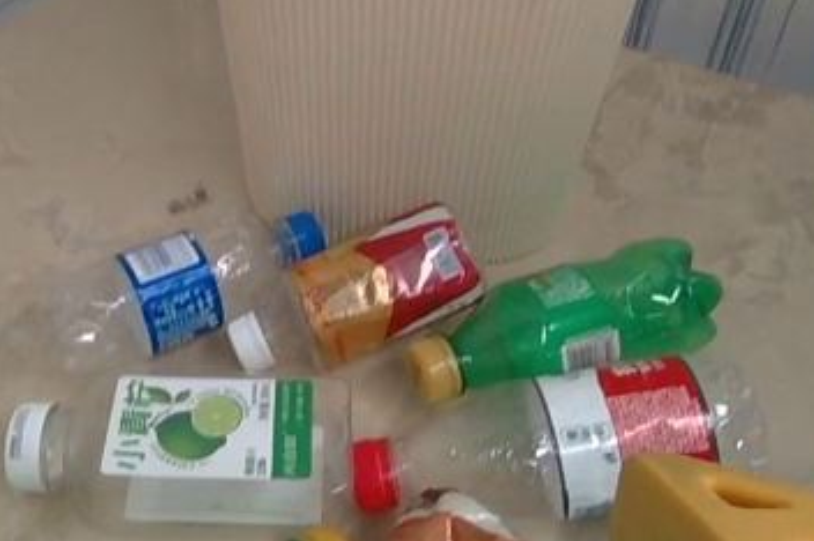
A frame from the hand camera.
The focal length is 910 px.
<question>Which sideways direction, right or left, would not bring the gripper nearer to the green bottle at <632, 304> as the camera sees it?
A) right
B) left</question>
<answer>B</answer>
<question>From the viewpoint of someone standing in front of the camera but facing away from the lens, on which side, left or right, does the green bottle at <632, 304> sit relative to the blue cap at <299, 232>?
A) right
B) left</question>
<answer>A</answer>
